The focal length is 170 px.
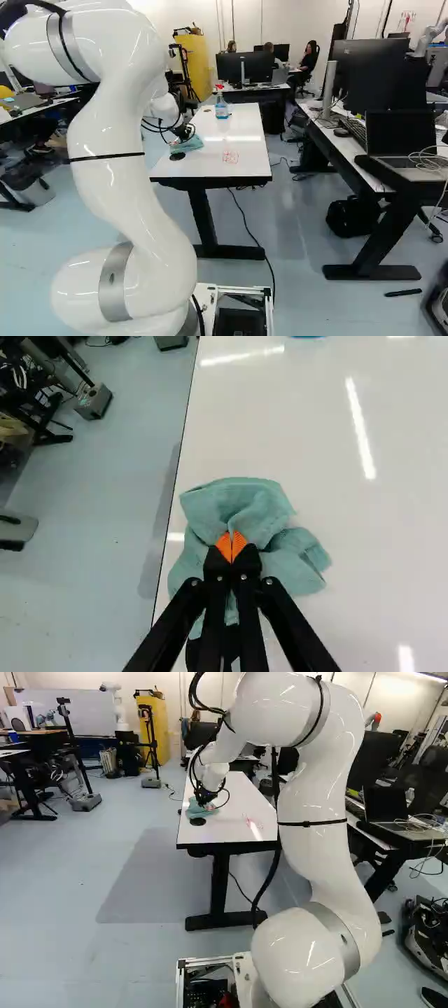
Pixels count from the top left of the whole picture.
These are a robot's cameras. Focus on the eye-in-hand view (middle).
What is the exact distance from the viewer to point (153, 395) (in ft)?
5.420

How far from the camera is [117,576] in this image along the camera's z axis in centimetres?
108.2

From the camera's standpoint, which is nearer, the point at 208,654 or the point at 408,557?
the point at 208,654

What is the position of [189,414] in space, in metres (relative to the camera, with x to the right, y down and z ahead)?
(-0.082, -0.196, 0.341)

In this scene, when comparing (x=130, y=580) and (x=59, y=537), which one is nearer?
(x=130, y=580)

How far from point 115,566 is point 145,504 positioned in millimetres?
456

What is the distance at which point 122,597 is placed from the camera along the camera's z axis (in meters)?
1.027

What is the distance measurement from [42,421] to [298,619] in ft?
9.906

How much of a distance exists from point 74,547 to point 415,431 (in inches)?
70.42

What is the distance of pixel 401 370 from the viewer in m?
0.275

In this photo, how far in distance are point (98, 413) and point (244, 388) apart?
2.050 m

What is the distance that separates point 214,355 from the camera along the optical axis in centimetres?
39.8

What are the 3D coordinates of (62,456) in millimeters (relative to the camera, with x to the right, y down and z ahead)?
(-1696, -552, 1651)

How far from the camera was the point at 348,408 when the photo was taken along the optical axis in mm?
271

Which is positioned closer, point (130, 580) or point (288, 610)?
point (288, 610)

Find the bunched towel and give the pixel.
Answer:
(238,500)

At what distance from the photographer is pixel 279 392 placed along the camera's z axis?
0.316m

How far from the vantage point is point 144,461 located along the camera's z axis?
1369 millimetres
